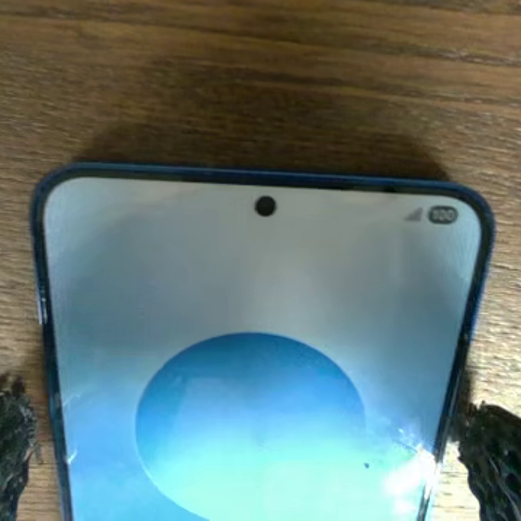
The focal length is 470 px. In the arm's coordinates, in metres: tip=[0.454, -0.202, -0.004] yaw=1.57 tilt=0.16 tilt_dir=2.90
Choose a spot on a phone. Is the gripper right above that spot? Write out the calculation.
Phone: at (258, 295)
Spot straight below the gripper: (252, 427)
Offset right in the picture: about 0.001 m
Offset up in the picture: about 0.030 m
Picture right, in the arm's axes = (cos(yaw), sin(yaw)) = (cos(1.57), sin(1.57)) = (0.001, 1.000)
Picture up, in the arm's axes = (-sin(yaw), cos(yaw)) = (-1.000, 0.001)
Move = offset right * picture right + offset up * picture up = 0.001 * (0.001, 1.000) + 0.030 * (-1.000, 0.001) = (-0.030, 0.001) m
Goal = tip + move = (0.454, -0.202) + (-0.030, 0.001) = (0.424, -0.201) m
Length of the move = sqrt((-0.030)^2 + 0.001^2) = 0.030 m
Lined up (within 0.02 m)? 0.030 >= 0.02, so no
